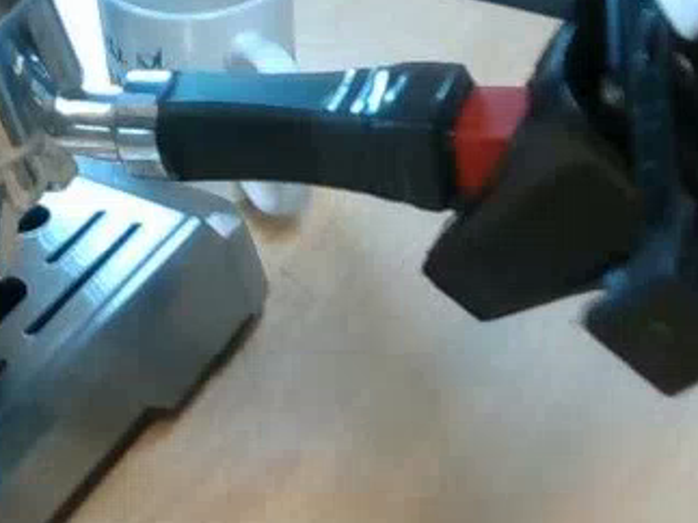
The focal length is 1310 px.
Q1. Give me the depth of the surface at x=647, y=325. Answer in millimetres. No need to be exact. Tell me briefly.
A1. 213 millimetres, roughly.

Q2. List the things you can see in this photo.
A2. A silver espresso machine with a black handle with a red end, a white mug, a dark gripper and a light wooden tabletop.

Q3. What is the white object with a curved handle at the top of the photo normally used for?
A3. It is normally used for drinking hot drinks such as coffee or tea.

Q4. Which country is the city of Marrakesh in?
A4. Marrakesh is in Morocco.

Q5. Camera distance of the surface at x=240, y=450, in millimetres? No need to be exact. Answer in a sentence.
A5. It's roughly 465 millimetres from the lens.

Q6. Camera-to-wooden tabletop at x=474, y=491 range, in millimetres? No need to be exact. Tell me briefly.
A6. Close to 452 millimetres.

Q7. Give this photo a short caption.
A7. Gripper at an espresso machine handle

Q8. Report the depth value at the surface at x=658, y=420. Answer in millimetres. No need to be exact. Tell me briefly.
A8. Depth: 477 millimetres.

